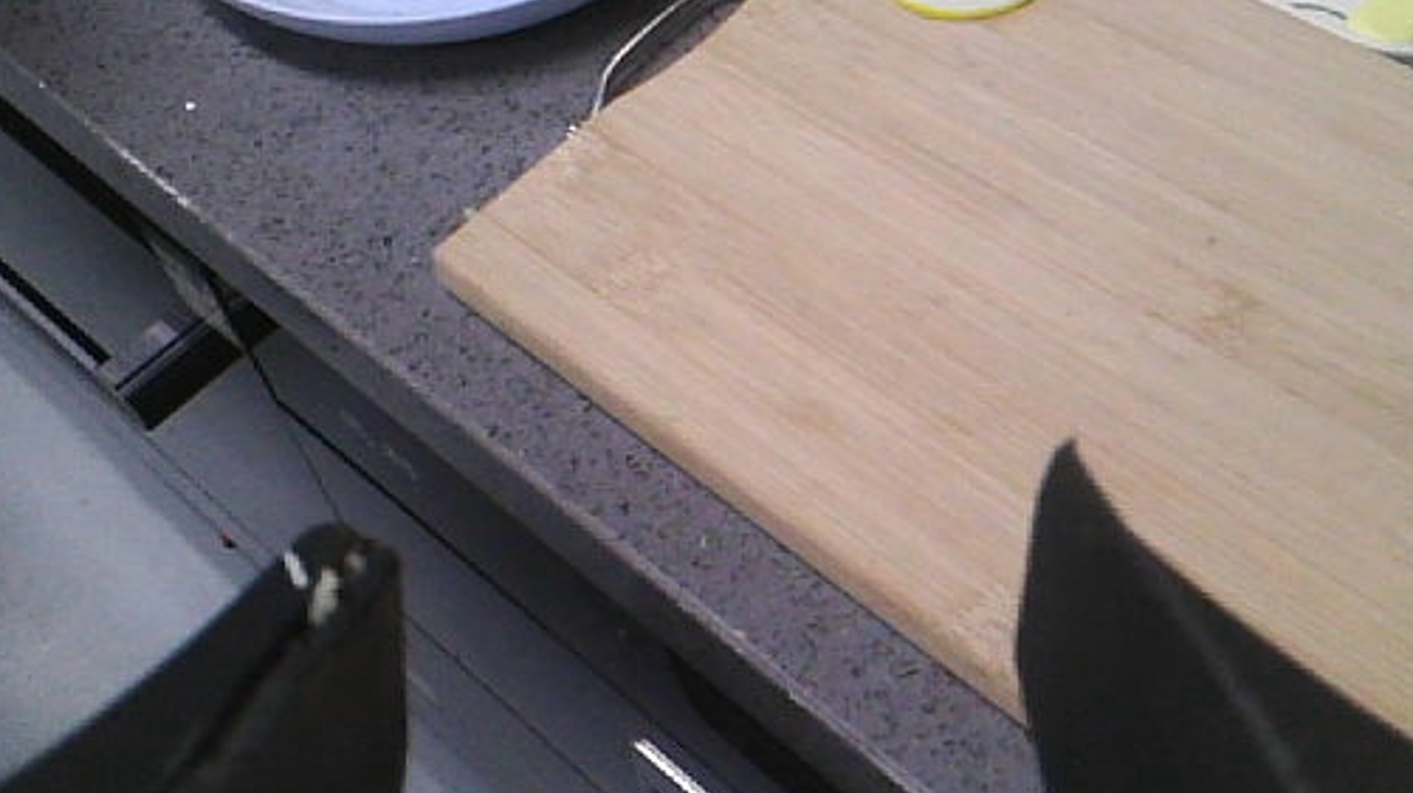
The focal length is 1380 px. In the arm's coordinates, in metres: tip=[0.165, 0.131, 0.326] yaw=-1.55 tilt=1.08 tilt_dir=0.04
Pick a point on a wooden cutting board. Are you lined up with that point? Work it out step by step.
Wooden cutting board: at (867, 255)
Spot straight below the gripper: below the picture
Gap right in the picture ~ 0.039 m
Gap up in the picture ~ 0.200 m
Picture right, in the arm's axes = (cos(yaw), sin(yaw)) = (cos(-1.55), sin(-1.55)) = (0.021, -1.000)
Picture up, in the arm's axes = (-sin(yaw), cos(yaw)) = (1.000, 0.021)
Move = gap right * picture right + gap up * picture up = 0.039 * (0.021, -1.000) + 0.200 * (1.000, 0.021) = (0.201, -0.035) m
Goal = tip + move = (0.165, 0.131) + (0.201, -0.035) = (0.366, 0.096) m
Length of the move = sqrt(0.201**2 + (-0.035)**2) = 0.204 m
Lined up (within 0.02 m)? 0.204 >= 0.02, so no
